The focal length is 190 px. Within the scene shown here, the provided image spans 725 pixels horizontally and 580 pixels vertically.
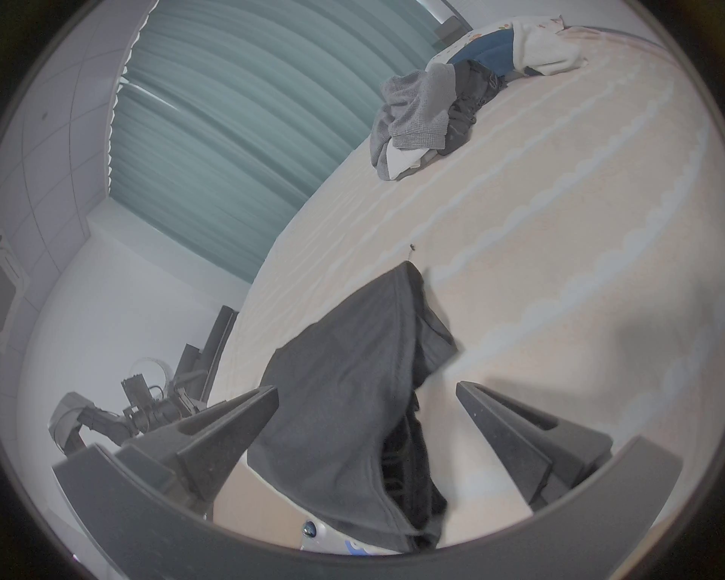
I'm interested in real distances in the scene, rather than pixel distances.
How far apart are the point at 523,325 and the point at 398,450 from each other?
0.111m

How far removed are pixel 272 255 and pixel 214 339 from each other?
1646mm

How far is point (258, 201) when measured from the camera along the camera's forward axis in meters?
1.629

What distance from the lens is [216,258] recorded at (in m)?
2.176

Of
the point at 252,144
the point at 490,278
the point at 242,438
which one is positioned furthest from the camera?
the point at 252,144

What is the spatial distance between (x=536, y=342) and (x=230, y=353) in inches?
39.94

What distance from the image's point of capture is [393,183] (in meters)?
0.334

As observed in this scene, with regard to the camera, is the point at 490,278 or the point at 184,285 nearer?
the point at 490,278

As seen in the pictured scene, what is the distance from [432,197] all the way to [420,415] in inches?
9.25

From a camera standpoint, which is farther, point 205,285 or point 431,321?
point 205,285

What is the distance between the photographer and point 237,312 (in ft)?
7.592

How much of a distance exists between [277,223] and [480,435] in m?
2.113

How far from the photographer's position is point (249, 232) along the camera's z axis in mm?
1896

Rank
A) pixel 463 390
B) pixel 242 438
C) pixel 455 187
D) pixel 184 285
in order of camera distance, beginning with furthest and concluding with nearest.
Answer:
pixel 184 285 → pixel 455 187 → pixel 463 390 → pixel 242 438

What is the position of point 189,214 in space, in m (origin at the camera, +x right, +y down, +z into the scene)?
(-1.920, -0.850, 1.657)

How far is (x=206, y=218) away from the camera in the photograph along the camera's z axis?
1.722m

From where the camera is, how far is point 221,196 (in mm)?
1548

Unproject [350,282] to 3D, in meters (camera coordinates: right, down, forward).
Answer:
(-0.015, -0.011, 0.271)

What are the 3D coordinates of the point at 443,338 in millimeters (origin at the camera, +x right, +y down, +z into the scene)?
(58, 33, 130)

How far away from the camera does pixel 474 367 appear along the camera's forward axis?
0.354 ft

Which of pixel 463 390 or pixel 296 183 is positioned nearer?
pixel 463 390

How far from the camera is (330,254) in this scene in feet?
1.260

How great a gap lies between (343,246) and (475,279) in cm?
26.2
